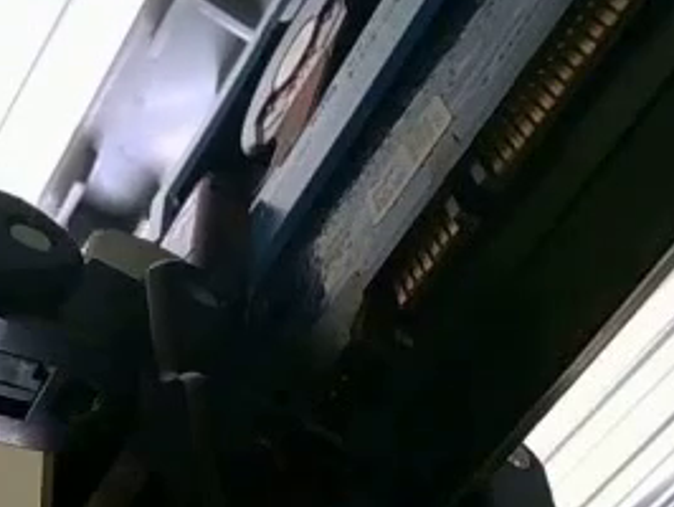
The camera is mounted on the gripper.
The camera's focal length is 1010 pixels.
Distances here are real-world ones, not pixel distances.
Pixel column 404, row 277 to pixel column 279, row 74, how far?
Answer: Close to 8 centimeters.
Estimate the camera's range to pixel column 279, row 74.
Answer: Somewhere near 18 centimeters.
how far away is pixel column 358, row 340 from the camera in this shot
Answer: That's 11 centimeters.
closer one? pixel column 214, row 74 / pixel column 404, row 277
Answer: It's pixel column 404, row 277.
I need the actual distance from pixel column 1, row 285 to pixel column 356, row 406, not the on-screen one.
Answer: About 4 centimeters apart.
